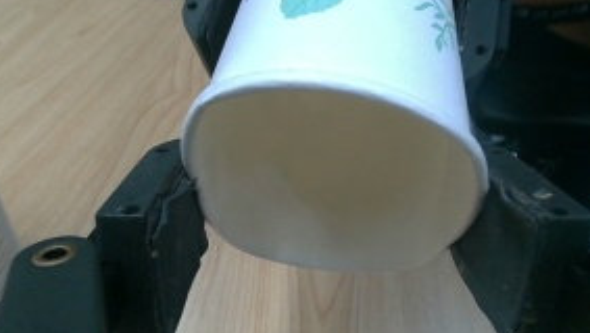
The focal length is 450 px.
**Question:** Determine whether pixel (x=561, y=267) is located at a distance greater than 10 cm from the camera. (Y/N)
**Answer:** N.

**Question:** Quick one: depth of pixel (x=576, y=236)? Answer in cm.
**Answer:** 7.3 cm.

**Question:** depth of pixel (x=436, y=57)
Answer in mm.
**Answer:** 78 mm.

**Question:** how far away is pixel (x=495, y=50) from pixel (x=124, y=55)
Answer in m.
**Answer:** 0.338 m.

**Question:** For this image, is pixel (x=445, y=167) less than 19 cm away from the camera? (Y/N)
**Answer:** Y.

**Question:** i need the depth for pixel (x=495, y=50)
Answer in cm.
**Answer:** 11.9 cm.

